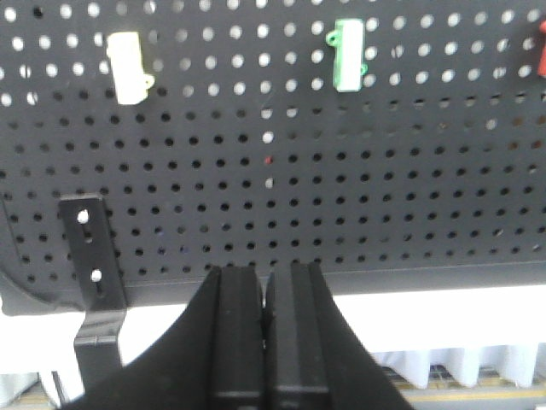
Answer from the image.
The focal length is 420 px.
how far between the surface at (237,39) and the surface at (206,167)
Options: 8.3 cm | 13.7 cm
=> 8.3 cm
Estimate the distance that separates the surface at (278,229) and the surface at (202,178).
Options: 6.5 cm | 2.5 cm | 10.4 cm | 4.0 cm
=> 6.5 cm
Does the gap between the lens and the surface at (465,142) exceed 17 cm?
Options: Yes | No
=> Yes
What's the range from the camera to the surface at (259,73)?
Options: 11.8 cm | 5.4 cm | 25.7 cm | 56.0 cm
=> 25.7 cm
How far does the camera sit from the surface at (278,229)?
Options: 15.9 cm | 29.7 cm | 8.5 cm | 55.7 cm
=> 29.7 cm
The surface at (237,39) is how far from the camera?
Options: 12.3 cm | 2.9 cm | 6.0 cm | 25.0 cm
=> 25.0 cm
Report the point-to-point distance between the surface at (54,57) and the surface at (465,142).
Options: 10.7 cm | 26.2 cm | 16.8 cm
=> 26.2 cm
Estimate the distance from the camera to the surface at (206,167).
Options: 43.4 cm | 17.9 cm | 11.5 cm | 27.8 cm
=> 27.8 cm
